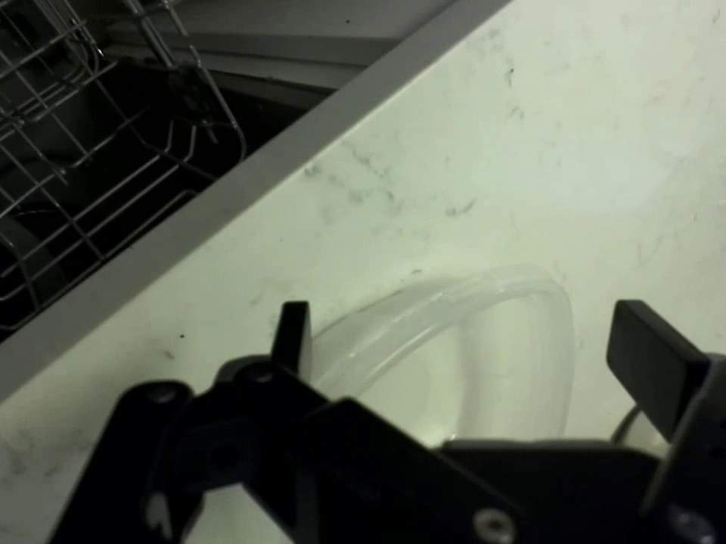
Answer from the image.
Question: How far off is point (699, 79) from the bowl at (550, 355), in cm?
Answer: 22.1 centimeters

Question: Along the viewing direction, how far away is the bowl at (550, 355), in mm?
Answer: 386 millimeters

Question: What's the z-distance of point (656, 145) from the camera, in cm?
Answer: 38.3 centimeters

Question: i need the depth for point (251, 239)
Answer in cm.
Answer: 22.1 centimeters

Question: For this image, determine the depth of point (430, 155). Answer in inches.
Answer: 10.3 inches

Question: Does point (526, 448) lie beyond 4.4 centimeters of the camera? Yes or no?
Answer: yes

